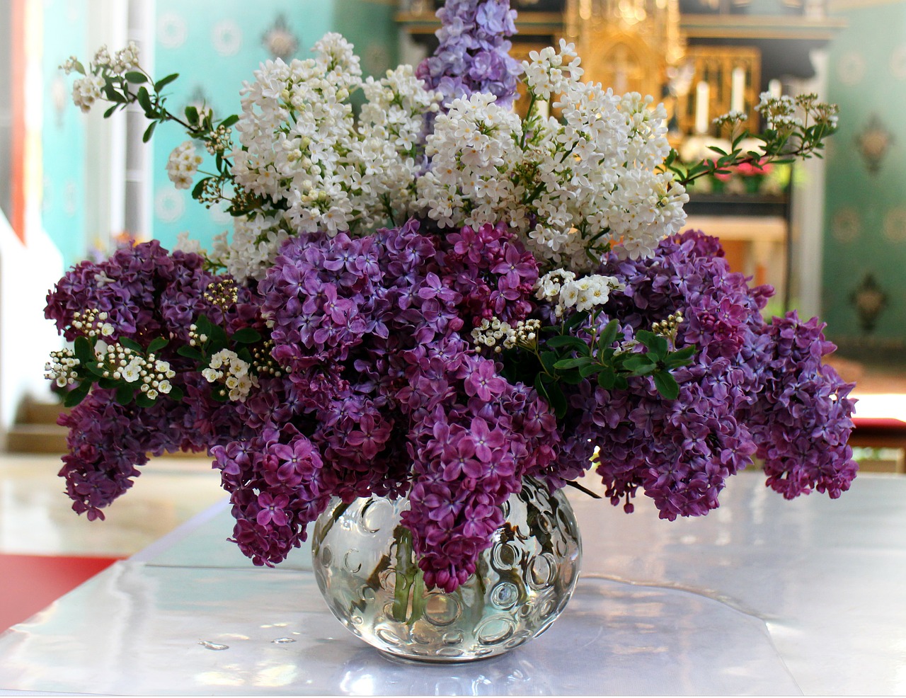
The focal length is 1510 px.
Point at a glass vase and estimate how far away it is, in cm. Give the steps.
Position in the image: (440, 616)
Opposite edges: (319, 582), (578, 575)
Size in pixels = √((578 - 319)² + (582 - 575)²) = 259 px
Actual size ≈ 16.7 cm
Distance = focal length × actual size / size in pixels = 1510 × 16.7 / 259 = 97.4 cm
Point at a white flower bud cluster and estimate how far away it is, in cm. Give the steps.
Position in the image: (557, 167)
Opposite edges: (427, 151), (682, 188)
Size in pixels = √((682 - 427)² + (188 - 151)²) = 258 px
Actual size ≈ 15.8 cm
Distance = focal length × actual size / size in pixels = 1510 × 15.8 / 258 = 92.5 cm
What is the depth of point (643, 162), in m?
0.928
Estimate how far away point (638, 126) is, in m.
0.922
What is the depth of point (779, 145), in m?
0.988
